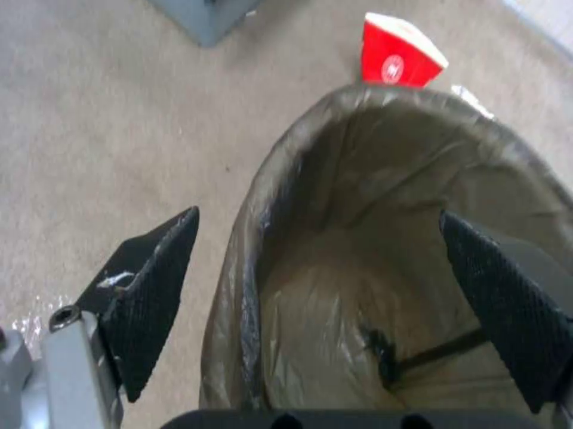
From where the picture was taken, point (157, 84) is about forty-one centimetres away.
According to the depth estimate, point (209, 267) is thirty-five centimetres from the camera.
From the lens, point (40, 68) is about thirty-seven centimetres away.
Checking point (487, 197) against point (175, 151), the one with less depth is point (487, 197).
